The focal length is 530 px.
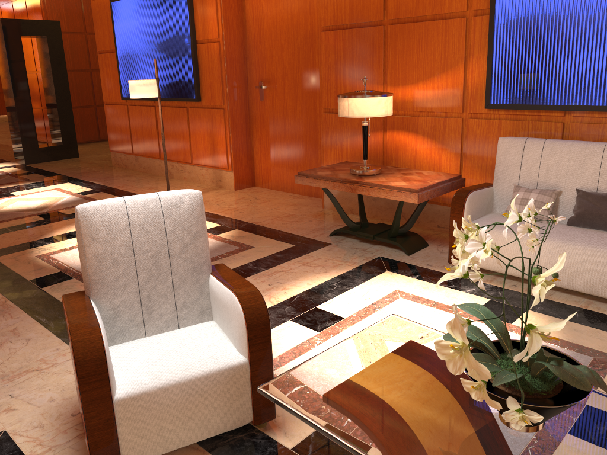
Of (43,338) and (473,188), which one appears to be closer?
(43,338)

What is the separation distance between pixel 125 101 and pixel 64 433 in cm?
666

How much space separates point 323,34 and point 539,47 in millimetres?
2135

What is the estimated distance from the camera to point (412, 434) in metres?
1.45

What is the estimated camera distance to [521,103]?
398 cm

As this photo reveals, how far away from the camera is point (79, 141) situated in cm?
1201

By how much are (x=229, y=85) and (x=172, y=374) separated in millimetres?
4968

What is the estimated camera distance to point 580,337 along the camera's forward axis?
289 centimetres

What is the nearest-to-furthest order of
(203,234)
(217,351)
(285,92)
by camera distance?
(217,351) → (203,234) → (285,92)

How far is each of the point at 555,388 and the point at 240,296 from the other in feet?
3.93

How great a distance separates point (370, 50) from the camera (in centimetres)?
488

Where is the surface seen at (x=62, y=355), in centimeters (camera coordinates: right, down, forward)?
(-132, 82, 289)

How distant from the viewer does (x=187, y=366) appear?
2054mm

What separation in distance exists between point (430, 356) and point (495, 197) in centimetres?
248

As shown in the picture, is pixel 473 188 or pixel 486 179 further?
pixel 486 179

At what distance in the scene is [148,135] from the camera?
7.89 m

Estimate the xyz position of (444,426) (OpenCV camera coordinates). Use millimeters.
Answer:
(395, 619, 1474)

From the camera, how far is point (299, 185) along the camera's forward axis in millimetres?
6417

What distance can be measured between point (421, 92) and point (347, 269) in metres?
1.74

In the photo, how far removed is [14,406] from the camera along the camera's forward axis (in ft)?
8.04

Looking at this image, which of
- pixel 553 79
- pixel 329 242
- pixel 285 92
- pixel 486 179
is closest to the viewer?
pixel 553 79

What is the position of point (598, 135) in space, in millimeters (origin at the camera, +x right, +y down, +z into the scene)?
(2085, -503, 3714)

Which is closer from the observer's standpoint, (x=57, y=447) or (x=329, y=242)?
(x=57, y=447)
